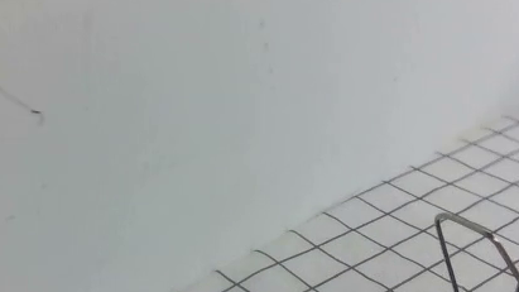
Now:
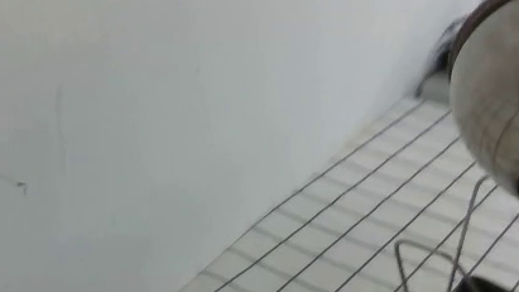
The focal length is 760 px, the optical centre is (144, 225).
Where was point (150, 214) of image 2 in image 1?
[186, 171]
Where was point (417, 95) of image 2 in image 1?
out of view
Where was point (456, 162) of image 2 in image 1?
out of view
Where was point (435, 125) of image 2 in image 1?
out of view
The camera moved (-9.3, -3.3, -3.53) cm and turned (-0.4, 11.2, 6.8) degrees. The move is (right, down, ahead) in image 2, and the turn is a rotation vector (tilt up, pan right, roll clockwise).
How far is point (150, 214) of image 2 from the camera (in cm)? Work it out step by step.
Match in image 1: (186, 171)
Lens distortion: small
With the camera's turn undone = (186, 171) rotated by (0.4, -11.2, -6.8) degrees = (30, 169)
Shift in x = 30 - 150 = -120 px
Pixels from centre = 30 - 144 = -114 px
Depth = (focal length · move right - pixels from centre · move ahead) / shift = (760 · (-9.3) - (-114) · (-3.53)) / (-120) = (-7068 - 402.42) / (-120) = -7470.42 / (-120) = 62.3 cm
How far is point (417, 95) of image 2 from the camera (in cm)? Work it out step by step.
Match in image 1: out of view, so can't triangulate
Estimated depth ≈ 103.9 cm
